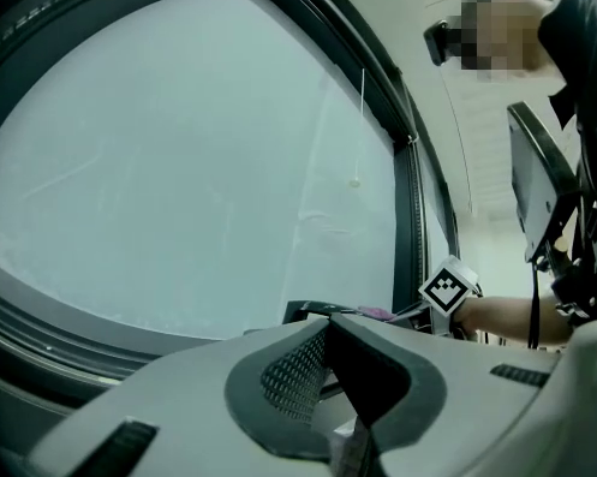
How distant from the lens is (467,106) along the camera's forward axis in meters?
0.870

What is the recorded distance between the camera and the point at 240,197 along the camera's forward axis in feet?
0.746

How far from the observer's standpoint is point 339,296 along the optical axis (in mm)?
330

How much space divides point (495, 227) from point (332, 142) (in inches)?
125.03

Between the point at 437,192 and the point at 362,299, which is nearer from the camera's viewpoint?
the point at 362,299

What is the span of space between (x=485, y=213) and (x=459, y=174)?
1.172 m

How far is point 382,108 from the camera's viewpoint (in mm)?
526

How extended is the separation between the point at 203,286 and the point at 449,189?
256.5 cm

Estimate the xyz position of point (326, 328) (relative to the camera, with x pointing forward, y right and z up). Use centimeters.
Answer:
(9.7, 1.5, -5.2)

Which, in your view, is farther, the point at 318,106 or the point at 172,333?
the point at 318,106

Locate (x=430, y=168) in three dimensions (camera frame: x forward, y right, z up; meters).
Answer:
(1.314, 1.187, 0.641)

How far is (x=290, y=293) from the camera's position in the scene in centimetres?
26.0

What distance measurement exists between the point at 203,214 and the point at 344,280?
0.883ft

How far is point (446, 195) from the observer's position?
1.668 meters

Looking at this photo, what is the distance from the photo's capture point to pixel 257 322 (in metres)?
0.221

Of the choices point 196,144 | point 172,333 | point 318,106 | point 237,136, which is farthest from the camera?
point 318,106

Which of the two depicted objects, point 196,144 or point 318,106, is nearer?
point 196,144

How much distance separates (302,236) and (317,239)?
1.42 inches

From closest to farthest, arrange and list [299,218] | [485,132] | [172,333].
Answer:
[172,333], [299,218], [485,132]

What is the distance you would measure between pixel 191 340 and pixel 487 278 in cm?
314.1

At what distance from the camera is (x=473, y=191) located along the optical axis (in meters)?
1.623

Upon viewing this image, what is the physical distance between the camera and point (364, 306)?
37.9 cm

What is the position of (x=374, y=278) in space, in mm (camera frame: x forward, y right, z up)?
(420, 186, -101)
